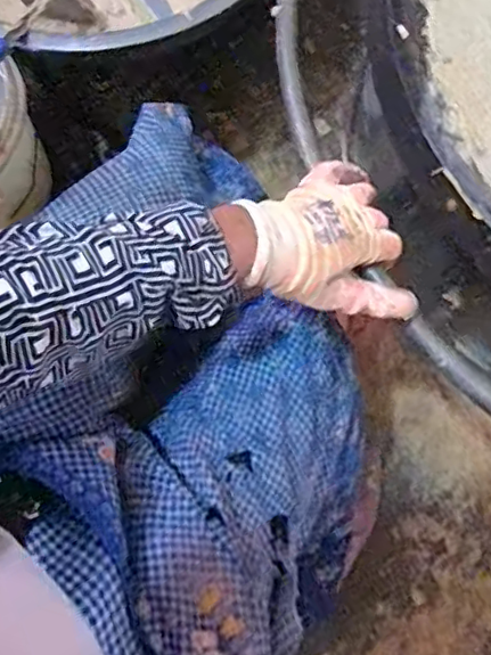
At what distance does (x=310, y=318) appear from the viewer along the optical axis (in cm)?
58.8

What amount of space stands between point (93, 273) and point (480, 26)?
0.387 meters

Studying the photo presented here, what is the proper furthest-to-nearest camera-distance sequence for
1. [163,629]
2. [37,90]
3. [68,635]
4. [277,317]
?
[37,90], [277,317], [163,629], [68,635]

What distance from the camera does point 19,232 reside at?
38.1 centimetres

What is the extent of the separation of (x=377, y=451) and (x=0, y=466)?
657mm

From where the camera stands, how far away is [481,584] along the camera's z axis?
97.2cm

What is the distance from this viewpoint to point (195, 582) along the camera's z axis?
1.450 feet

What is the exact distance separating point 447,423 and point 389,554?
7.68 inches

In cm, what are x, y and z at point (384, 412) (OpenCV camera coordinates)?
(19.4, 11.2, 97.7)

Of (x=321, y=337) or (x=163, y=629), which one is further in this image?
(x=321, y=337)

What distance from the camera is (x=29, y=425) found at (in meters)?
0.457

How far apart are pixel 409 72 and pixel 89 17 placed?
51.0 centimetres

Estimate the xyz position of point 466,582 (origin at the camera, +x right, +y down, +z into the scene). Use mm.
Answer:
(289, 326, 971)

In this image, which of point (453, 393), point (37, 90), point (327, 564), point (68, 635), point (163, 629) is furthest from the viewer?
point (453, 393)

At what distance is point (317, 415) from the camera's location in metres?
0.562

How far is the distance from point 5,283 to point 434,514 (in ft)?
2.619

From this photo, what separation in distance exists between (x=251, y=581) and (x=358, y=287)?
20.6 centimetres

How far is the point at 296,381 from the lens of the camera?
0.550 m

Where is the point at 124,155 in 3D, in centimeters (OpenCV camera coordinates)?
(-10.9, -15.6, 55.8)

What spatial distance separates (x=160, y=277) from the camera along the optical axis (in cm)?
39.9

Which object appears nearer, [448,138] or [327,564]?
[448,138]

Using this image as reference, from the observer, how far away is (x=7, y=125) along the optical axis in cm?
67.5

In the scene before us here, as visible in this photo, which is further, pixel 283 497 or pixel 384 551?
pixel 384 551
